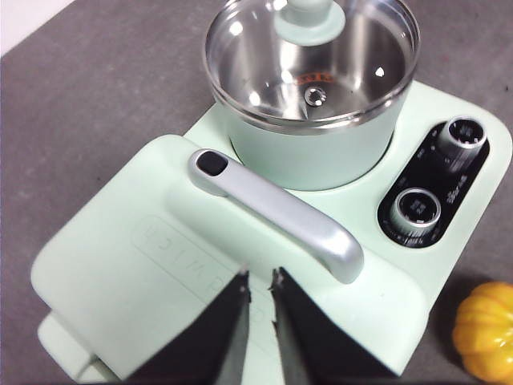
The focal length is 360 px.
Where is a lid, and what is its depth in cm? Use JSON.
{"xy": [260, 63], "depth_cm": 29.3}
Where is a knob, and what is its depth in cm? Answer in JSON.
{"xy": [415, 210], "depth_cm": 27.4}
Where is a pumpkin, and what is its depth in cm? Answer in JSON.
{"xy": [483, 329], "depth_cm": 27.0}
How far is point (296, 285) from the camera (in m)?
0.105
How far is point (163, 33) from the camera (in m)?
0.518
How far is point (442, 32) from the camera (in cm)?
45.9
